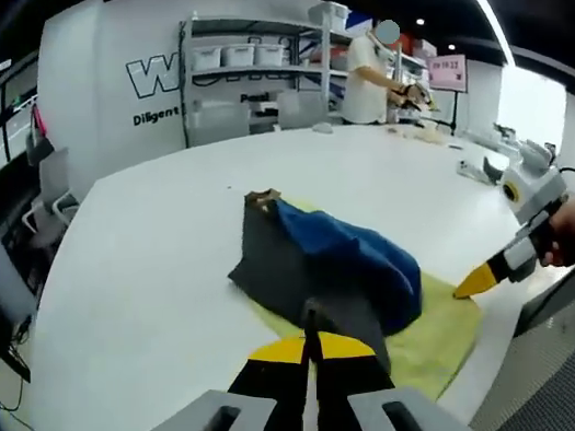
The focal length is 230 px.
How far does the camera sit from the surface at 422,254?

~30.3 cm.

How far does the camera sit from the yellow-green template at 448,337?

~15.8 cm.

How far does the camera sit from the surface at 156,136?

~219.8 cm.

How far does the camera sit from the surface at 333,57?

~252.1 cm.

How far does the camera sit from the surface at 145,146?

~216.1 cm.

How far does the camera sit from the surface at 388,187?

~51.9 cm.

